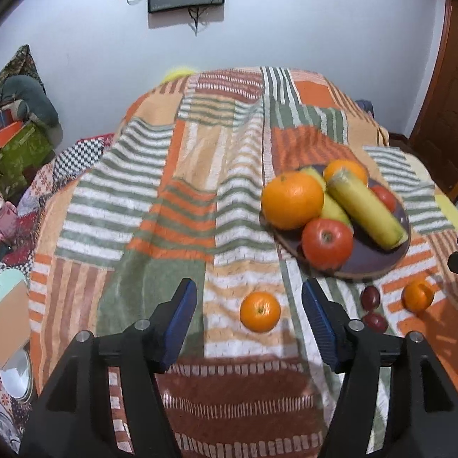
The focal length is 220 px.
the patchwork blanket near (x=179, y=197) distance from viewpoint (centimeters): 25.7
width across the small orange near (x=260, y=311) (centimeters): 3.4
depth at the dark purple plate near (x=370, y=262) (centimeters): 21.1
